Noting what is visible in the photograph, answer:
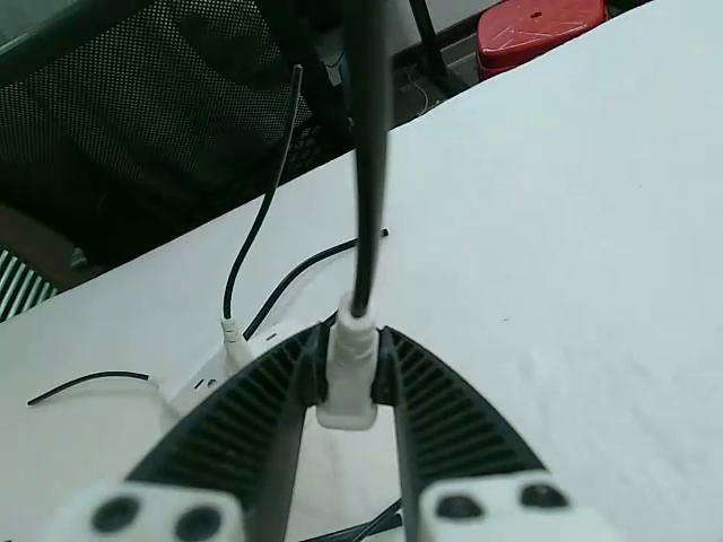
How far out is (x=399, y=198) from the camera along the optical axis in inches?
14.72

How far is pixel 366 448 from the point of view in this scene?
9.92 inches

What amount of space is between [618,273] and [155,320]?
32.3 centimetres

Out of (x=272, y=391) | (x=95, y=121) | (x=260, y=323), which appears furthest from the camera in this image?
(x=95, y=121)

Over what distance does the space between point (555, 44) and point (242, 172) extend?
76.5 centimetres

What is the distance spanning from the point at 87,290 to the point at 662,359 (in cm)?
45.7

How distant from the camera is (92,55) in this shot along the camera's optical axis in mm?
514

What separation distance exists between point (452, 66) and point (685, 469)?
6.080 feet

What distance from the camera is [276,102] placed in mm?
633

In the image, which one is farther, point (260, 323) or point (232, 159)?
point (232, 159)

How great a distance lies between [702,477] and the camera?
191 mm

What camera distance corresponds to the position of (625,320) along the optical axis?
0.800ft

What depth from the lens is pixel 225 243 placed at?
42.7 cm

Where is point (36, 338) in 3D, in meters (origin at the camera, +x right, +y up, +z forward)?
(-0.294, -0.059, 0.448)

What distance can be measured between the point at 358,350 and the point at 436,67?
72.00 inches

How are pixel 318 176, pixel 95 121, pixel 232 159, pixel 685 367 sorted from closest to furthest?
1. pixel 685 367
2. pixel 318 176
3. pixel 95 121
4. pixel 232 159

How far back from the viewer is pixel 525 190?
0.327 m

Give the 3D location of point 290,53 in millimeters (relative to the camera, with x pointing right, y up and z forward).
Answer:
(-94, 254, 596)

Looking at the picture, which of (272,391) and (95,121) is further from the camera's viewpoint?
(95,121)

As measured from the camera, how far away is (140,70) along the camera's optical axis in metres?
0.542

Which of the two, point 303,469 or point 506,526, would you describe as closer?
point 506,526

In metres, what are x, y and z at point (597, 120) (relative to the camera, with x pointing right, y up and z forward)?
(0.152, 0.102, 0.345)

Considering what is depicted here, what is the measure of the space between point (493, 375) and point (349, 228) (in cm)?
16.5
